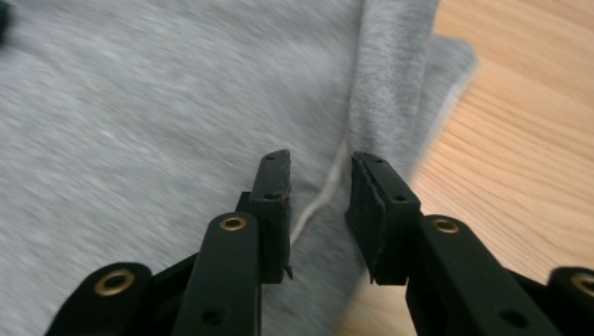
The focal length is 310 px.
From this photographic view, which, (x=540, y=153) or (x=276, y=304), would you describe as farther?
(x=540, y=153)

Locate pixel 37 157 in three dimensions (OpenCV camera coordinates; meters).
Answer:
(-0.090, -0.004, 0.105)

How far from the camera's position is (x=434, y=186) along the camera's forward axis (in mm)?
122

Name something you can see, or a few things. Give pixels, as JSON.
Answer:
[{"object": "cord", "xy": [313, 206]}]

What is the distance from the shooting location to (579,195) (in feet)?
0.408

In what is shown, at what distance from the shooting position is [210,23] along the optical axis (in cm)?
14.3

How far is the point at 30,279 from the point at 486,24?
0.752 feet

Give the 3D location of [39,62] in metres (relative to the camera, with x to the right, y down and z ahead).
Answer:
(-0.114, -0.047, 0.134)

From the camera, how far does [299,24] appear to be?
0.136m

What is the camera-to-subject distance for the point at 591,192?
0.411 ft

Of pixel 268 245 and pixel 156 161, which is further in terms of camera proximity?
pixel 156 161

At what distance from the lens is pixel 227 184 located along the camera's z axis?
99mm

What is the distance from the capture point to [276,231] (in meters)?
0.074

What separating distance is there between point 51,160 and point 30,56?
62mm

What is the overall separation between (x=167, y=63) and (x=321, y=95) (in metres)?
0.064

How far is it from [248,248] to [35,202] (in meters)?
0.100

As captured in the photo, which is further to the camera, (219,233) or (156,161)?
(156,161)

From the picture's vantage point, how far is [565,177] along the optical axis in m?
0.127
